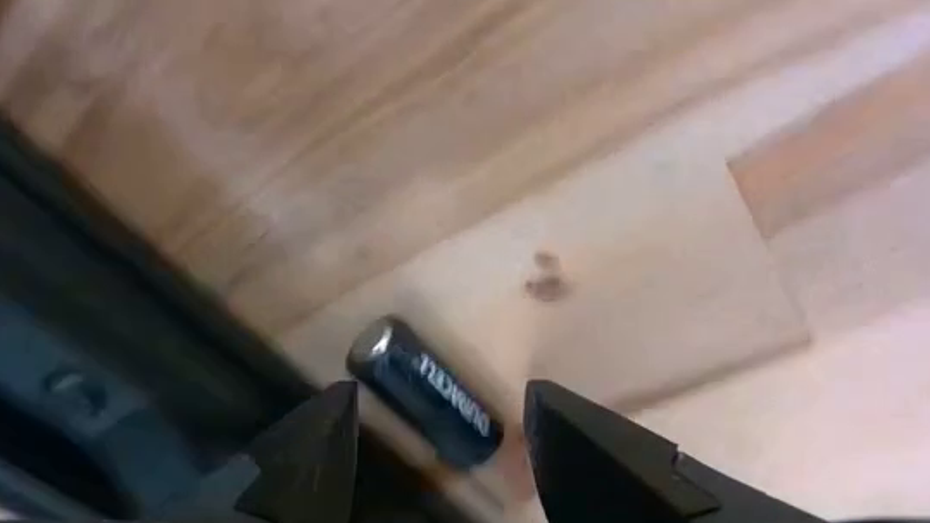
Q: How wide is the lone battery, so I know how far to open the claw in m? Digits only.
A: 0.014
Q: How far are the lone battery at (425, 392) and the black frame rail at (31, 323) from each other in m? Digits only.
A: 0.071
